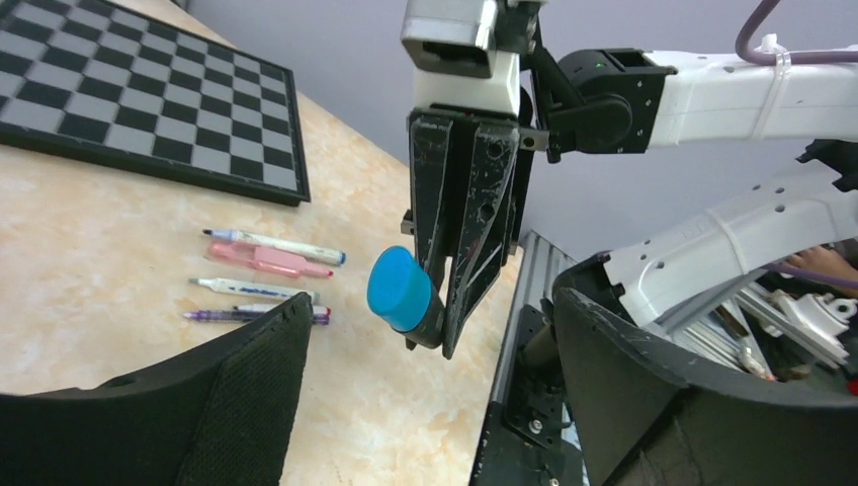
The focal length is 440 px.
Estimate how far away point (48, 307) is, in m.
0.30
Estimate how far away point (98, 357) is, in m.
0.29
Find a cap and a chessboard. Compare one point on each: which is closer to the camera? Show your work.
Cap: pixel (401, 289), depth: about 15.6 cm
Chessboard: pixel (133, 96), depth: about 45.9 cm
Comparison: 15.6 < 45.9
Closer to the camera: cap
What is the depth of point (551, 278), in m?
0.70
